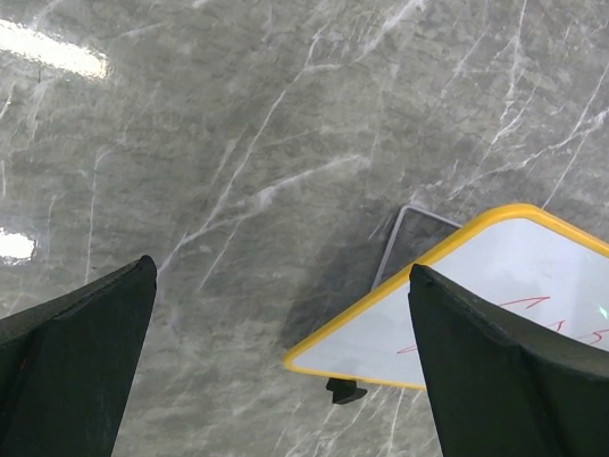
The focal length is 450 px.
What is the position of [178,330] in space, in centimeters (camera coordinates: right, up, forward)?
(-8.8, -7.1, 31.2)

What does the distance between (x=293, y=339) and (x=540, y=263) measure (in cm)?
19.1

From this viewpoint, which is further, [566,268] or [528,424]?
[566,268]

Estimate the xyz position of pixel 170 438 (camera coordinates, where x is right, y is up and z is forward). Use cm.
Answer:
(-9.9, -15.6, 32.9)

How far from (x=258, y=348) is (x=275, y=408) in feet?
0.196

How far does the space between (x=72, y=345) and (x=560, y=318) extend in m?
0.314

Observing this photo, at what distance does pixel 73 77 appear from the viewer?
0.248 metres

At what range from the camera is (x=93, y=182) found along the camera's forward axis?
0.873ft

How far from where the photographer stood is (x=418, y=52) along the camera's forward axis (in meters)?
0.347

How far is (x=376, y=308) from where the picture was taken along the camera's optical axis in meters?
0.270

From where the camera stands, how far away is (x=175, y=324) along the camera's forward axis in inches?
12.21

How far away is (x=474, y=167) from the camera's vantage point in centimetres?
40.1

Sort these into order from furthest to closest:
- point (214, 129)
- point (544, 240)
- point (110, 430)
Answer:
point (214, 129), point (544, 240), point (110, 430)

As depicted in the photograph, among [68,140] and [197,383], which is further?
[197,383]

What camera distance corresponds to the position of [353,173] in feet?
1.135

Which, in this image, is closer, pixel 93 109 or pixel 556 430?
pixel 556 430

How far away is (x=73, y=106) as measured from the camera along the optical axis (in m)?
0.252

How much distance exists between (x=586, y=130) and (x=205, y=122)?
1.310 feet

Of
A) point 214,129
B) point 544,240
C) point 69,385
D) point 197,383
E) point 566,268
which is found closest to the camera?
point 69,385

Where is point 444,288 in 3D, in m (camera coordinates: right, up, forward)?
(0.037, -0.016, 0.118)

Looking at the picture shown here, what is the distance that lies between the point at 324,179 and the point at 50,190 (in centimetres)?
18.2

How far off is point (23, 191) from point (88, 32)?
98mm

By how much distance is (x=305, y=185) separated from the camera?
330 millimetres
